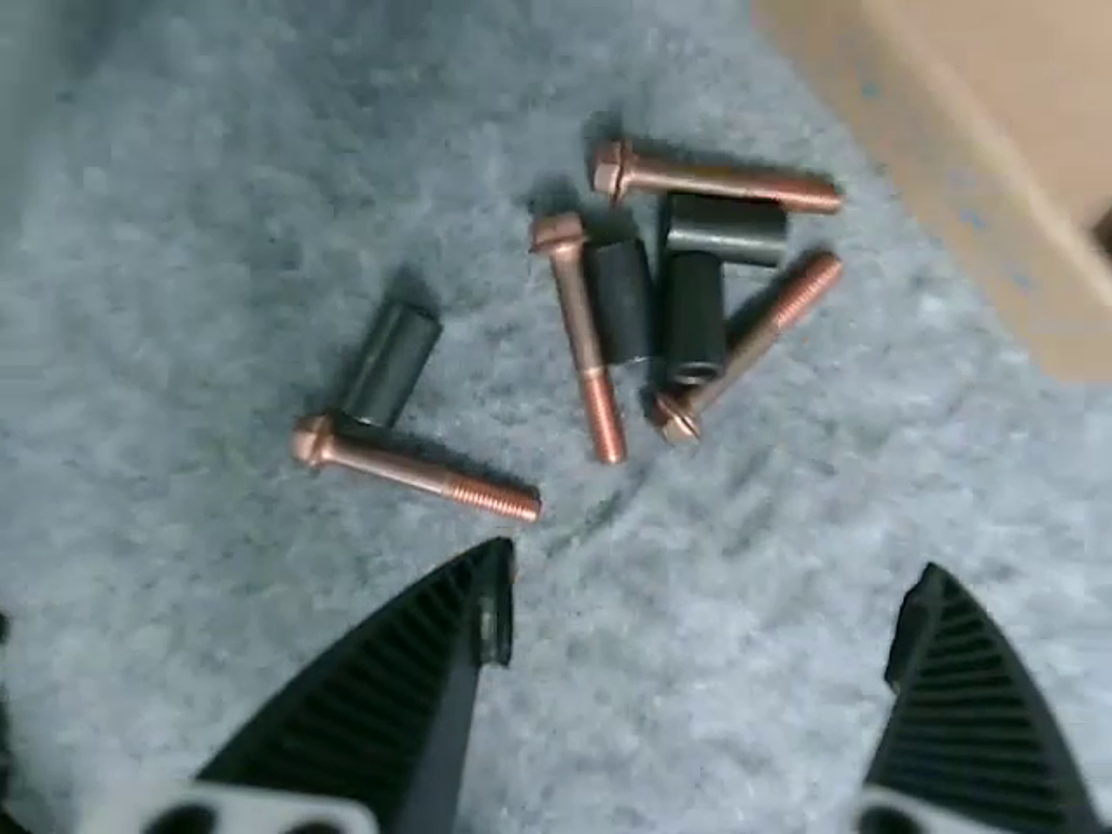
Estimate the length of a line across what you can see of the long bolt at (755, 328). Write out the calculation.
Real size ~ 7.2 cm
Edges: (662, 433), (822, 254)
Size in pixels = sqrt((822 - 662)**2 + (433 - 254)**2) = 240 px
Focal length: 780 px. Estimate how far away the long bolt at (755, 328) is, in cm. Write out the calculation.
Distance from the camera = focal length * real size / size in pixels = 780 * 7.2 / 240 = 23.4 cm
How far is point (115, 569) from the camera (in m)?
0.24
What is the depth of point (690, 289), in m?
0.22
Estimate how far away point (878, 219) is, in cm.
24.0
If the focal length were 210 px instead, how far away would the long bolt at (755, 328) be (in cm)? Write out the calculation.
Distance from the camera = focal length * real size / size in pixels = 210 * 7.2 / 240 = 6.3 cm
